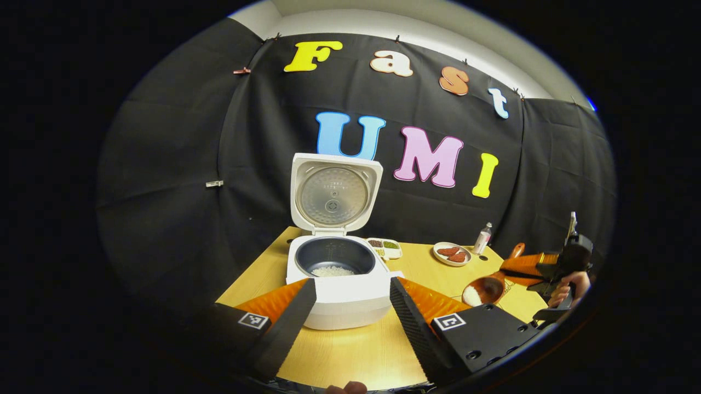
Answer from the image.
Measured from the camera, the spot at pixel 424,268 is 59.7 cm away.
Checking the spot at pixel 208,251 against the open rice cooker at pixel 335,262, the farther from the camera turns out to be the spot at pixel 208,251.
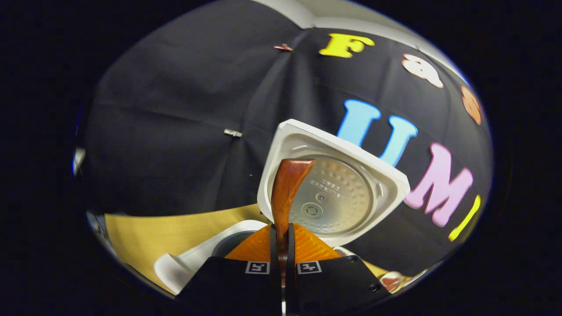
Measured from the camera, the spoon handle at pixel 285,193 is 11.3 cm away.
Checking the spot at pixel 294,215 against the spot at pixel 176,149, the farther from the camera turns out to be the spot at pixel 176,149.
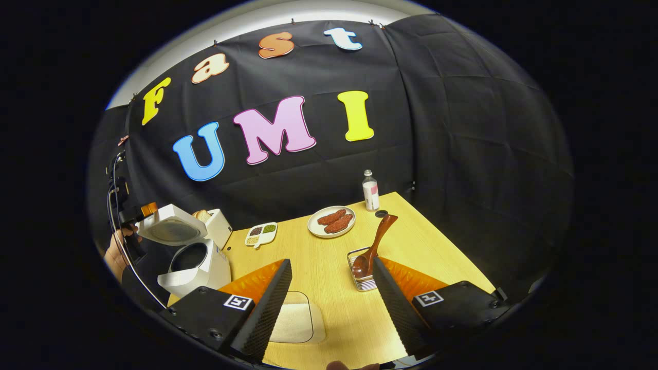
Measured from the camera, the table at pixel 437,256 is 36.0 cm away.
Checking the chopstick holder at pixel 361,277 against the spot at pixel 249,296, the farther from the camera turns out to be the chopstick holder at pixel 361,277.
